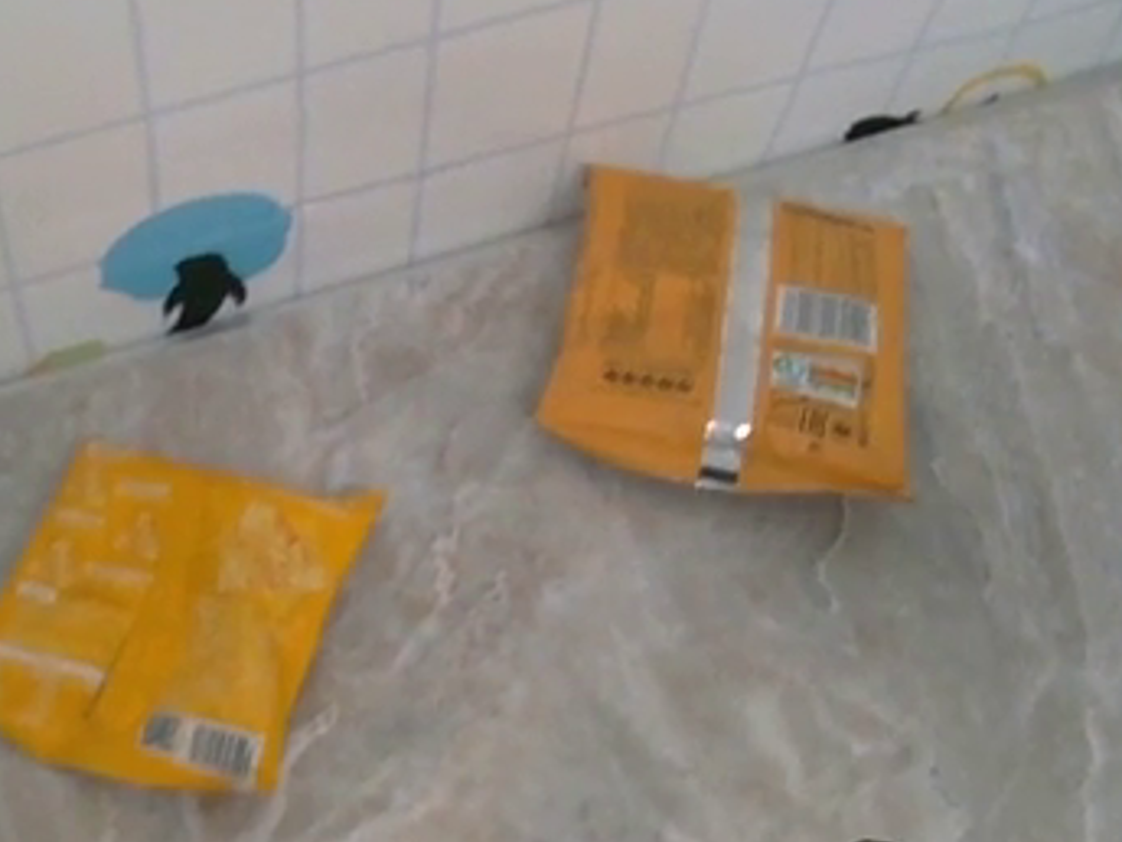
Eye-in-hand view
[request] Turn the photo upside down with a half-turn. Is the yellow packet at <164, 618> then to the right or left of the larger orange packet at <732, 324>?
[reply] right
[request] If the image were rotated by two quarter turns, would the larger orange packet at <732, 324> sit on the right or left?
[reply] left
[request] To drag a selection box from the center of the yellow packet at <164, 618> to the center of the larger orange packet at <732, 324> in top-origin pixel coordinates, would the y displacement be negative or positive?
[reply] negative
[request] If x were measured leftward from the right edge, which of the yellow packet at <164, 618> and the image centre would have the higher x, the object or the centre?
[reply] the object
